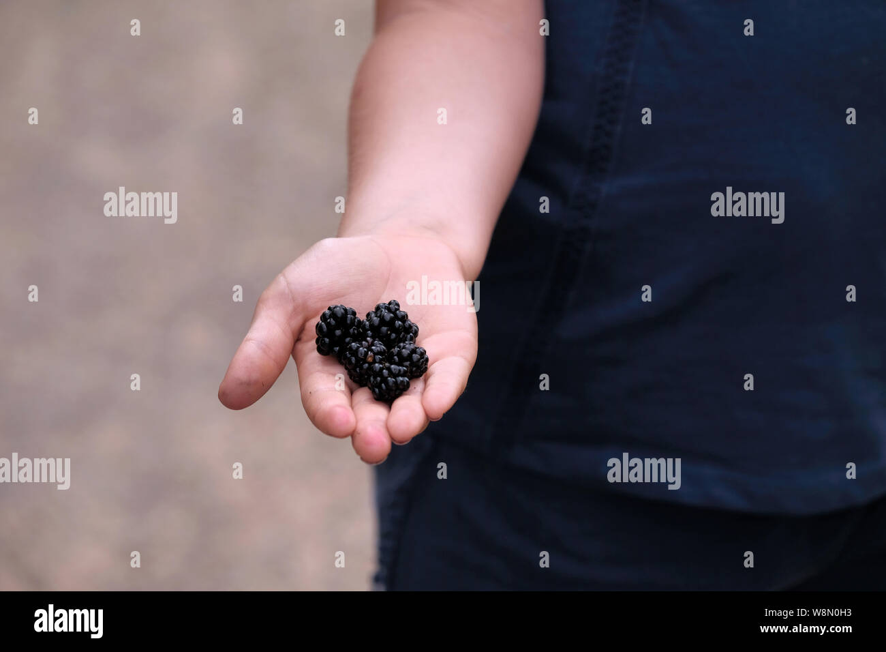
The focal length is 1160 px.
Input: Quick check: width of the ripe blackberry at (x=390, y=324)?
Output: Roughly 2.0 cm
Input: Say the depth of the ripe blackberry at (x=390, y=324).
Output: Roughly 41.8 cm
